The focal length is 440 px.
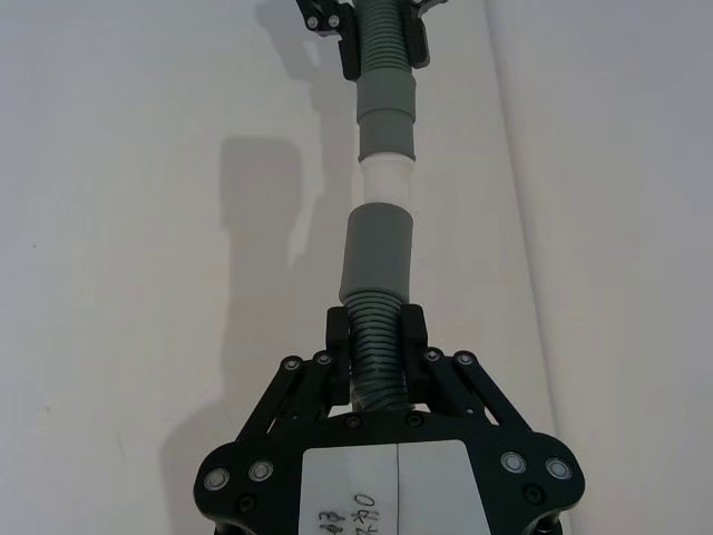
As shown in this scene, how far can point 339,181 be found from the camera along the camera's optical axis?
30.1 cm

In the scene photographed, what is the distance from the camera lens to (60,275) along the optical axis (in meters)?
0.220

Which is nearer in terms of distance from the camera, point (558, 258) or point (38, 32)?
point (38, 32)

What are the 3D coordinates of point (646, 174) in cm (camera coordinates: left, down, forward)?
(-23.4, -7.6, 35.3)

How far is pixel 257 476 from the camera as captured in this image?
0.344 ft

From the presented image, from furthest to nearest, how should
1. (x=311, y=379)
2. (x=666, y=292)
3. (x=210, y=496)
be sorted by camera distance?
(x=666, y=292)
(x=311, y=379)
(x=210, y=496)

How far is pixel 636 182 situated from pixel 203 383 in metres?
0.364

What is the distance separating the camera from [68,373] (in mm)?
215

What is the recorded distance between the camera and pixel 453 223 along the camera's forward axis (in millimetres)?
345

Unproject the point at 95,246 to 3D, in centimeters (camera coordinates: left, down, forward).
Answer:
(13.9, -1.1, 22.9)

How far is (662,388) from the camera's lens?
0.351 meters

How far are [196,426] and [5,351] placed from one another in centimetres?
9.8

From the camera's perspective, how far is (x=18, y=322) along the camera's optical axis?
0.688 feet

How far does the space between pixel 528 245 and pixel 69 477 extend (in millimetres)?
356

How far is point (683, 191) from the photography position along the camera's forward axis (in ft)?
1.088

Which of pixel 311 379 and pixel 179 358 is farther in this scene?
pixel 179 358

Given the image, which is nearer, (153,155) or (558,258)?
(153,155)

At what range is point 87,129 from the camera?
23.5 centimetres

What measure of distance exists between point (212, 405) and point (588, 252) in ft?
1.103

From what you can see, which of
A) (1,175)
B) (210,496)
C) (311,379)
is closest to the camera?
(210,496)

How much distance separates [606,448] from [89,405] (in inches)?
15.65

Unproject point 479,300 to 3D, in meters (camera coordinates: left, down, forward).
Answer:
(-0.096, 0.026, 0.346)

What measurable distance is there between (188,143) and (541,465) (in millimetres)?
243
